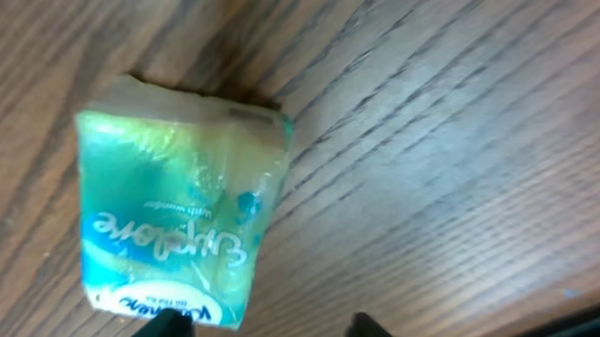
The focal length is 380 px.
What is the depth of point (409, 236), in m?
0.139
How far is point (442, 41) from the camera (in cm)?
10.0
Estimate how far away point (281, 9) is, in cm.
9.6
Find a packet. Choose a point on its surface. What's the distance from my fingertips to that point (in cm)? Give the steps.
Where the fingertips would meet: pixel (262, 329), depth ≈ 9.5 cm
Packet: pixel (185, 151), depth ≈ 9.0 cm
Forward = object depth - fingertip depth = 9.0 - 9.5 = -0.5 cm
Right of the fingertips ≈ -1.8 cm
Down from the fingertips ≈ -4.4 cm
Distance = √(forward² + right² + down²) = √((-0.5)² + (-1.8)² + (-4.4)²) = 4.8 cm
